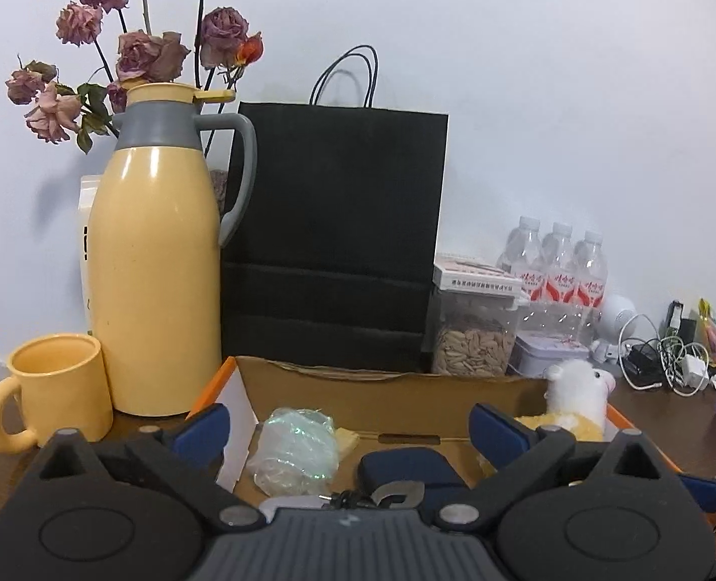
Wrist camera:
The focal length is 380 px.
In this photo, of the folded dark blue cloth at 404,468 and the orange cardboard box at 383,385, the one closer to the camera is the folded dark blue cloth.
The orange cardboard box at 383,385 and the yellow thermos jug at 157,290 sit about 21 centimeters from each other.
Measured from the camera, the farther of the black paper bag at 338,235 and the crumpled plastic bag at 298,446 is the black paper bag.
The scene depth at the seed jar at 474,325 is 44 centimeters.
As far as I can tell, the yellow mug at 52,390 is 21 centimeters from the camera.
The folded dark blue cloth at 404,468 and the yellow mug at 52,390 sit about 28 centimeters from each other.
The scene depth at the yellow thermos jug at 157,290 is 29 centimeters.
